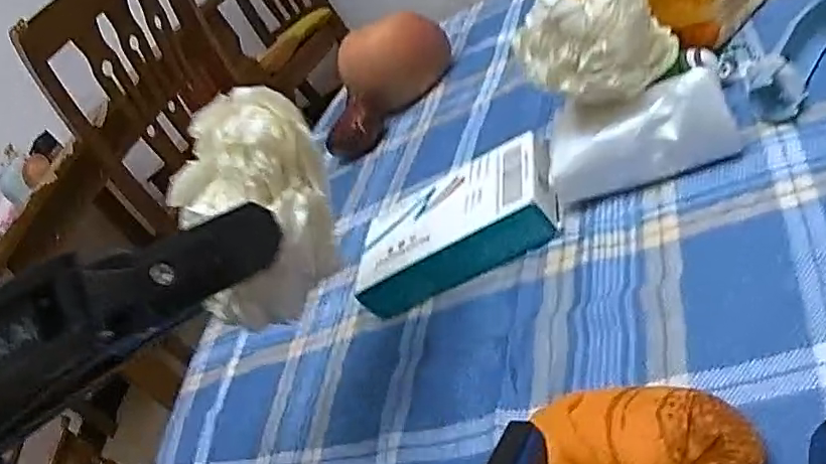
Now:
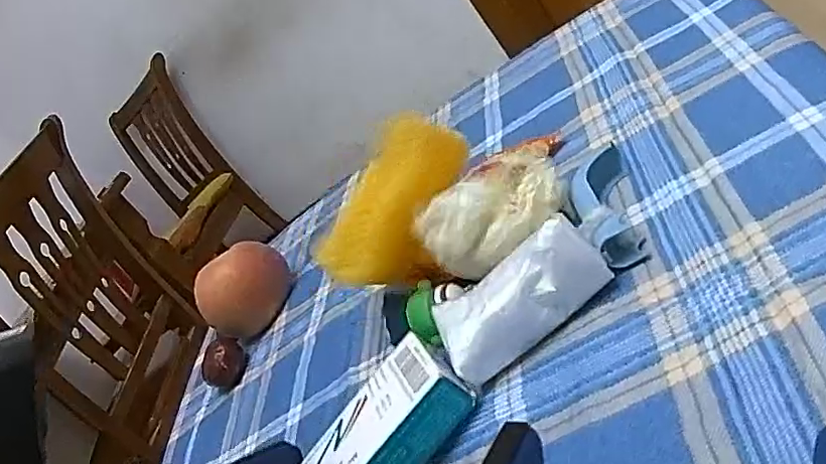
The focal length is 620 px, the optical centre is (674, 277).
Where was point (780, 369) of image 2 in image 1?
out of view
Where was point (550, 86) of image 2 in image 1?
out of view
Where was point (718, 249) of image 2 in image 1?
out of view
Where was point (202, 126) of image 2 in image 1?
out of view
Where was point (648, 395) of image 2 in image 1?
out of view
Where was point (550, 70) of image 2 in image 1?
out of view
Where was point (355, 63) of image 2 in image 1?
out of view
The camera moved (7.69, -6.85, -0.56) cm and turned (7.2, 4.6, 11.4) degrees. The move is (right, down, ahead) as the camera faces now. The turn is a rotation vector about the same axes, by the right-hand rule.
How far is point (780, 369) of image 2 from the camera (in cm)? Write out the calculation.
Match in image 1: out of view, so can't triangulate
Depth by eye: about 18.2 cm
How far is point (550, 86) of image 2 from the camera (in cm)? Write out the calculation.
Match in image 1: out of view, so can't triangulate
Depth by eye: about 39.4 cm
